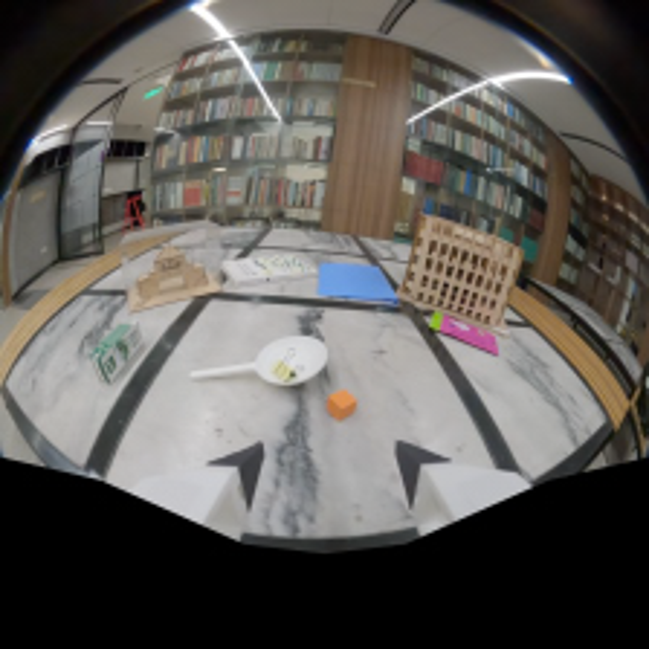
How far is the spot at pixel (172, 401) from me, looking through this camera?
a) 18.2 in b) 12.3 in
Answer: b)
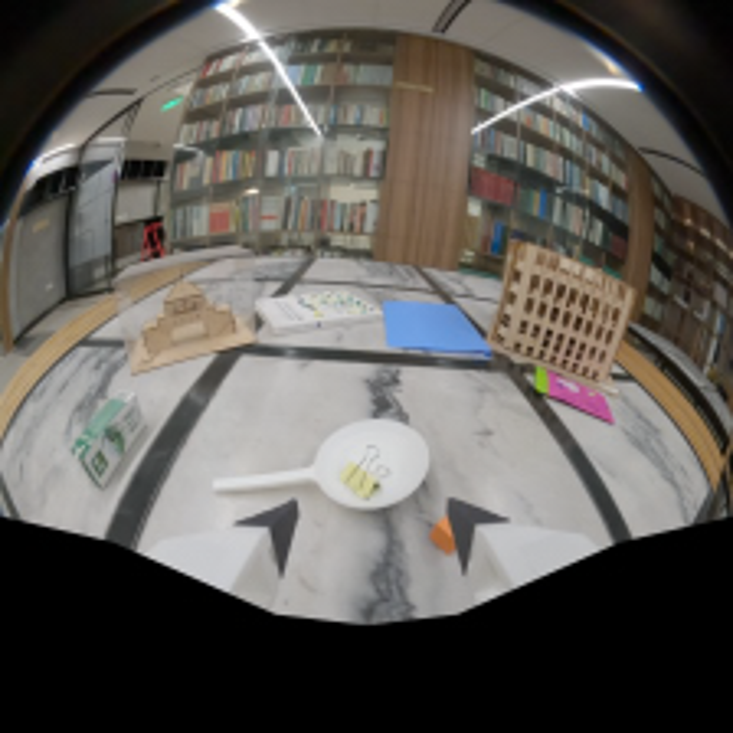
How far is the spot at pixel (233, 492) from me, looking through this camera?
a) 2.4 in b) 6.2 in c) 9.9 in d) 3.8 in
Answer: c)
